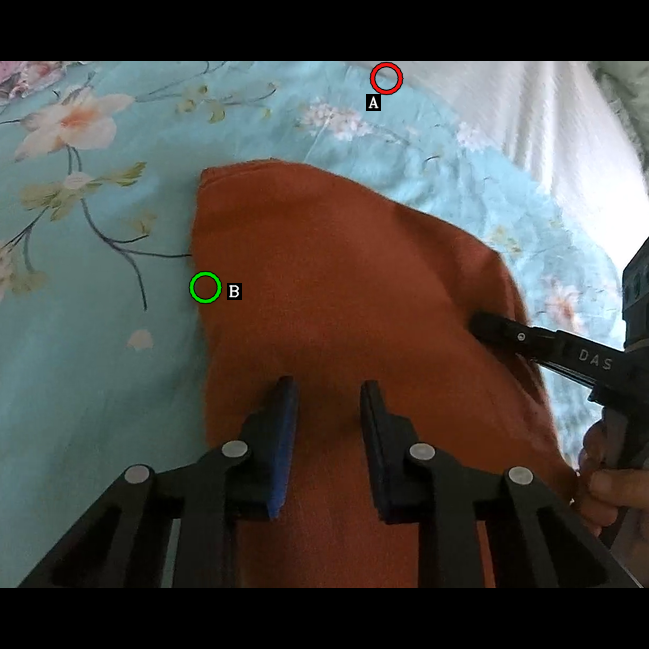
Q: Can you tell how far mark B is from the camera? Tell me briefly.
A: The estimated depth of mark B from the camera is 141 mm.
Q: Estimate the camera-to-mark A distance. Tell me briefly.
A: The estimated depth of mark A from the camera is 330 mm.
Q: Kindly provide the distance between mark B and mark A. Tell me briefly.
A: Between mark B and mark A, the distance is 378 mm.
